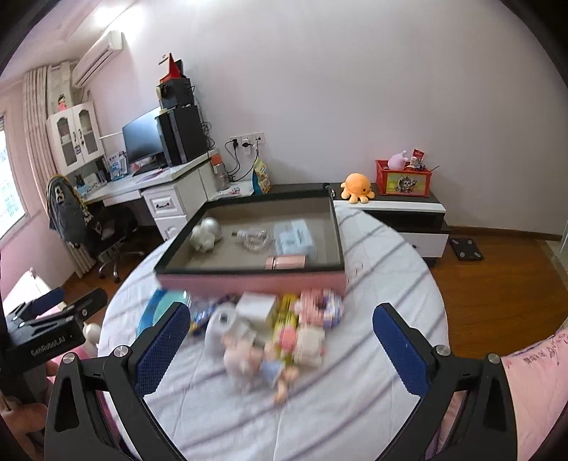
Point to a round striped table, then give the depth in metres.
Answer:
(383,255), 0.324 metres

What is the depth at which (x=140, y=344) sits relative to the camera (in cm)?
6.7

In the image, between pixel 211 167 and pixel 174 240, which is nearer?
pixel 174 240

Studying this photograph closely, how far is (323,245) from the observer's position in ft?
1.21

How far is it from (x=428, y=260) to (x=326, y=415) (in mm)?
1327

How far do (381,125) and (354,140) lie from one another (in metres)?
0.21

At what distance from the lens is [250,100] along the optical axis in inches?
47.61

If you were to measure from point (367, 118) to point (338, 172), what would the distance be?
0.42 m

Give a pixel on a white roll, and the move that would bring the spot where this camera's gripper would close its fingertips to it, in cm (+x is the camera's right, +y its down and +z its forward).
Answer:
(223,324), offset (-6.1, 5.0, 8.7)

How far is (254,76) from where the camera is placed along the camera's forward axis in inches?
43.34

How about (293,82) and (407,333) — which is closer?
(407,333)

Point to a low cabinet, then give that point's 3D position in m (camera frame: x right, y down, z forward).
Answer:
(400, 209), at (0.641, -0.179, 1.027)

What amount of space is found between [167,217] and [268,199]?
3.357ft

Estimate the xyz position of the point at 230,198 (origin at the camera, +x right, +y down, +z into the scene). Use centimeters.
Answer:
(-10.9, -9.9, 47.0)

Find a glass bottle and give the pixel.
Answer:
(253,238)

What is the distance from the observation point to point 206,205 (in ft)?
1.57

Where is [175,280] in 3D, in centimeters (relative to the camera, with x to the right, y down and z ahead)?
(-15.6, 5.6, 29.8)

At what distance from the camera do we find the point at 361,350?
208 mm

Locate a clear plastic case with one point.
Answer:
[295, 236]

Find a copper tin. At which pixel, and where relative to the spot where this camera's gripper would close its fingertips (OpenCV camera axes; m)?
[285,261], offset (0.006, -0.013, 0.155)

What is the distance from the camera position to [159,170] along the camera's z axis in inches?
47.51

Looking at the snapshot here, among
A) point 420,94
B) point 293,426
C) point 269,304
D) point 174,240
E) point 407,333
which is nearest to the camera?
point 407,333

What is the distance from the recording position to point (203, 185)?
1.34 meters
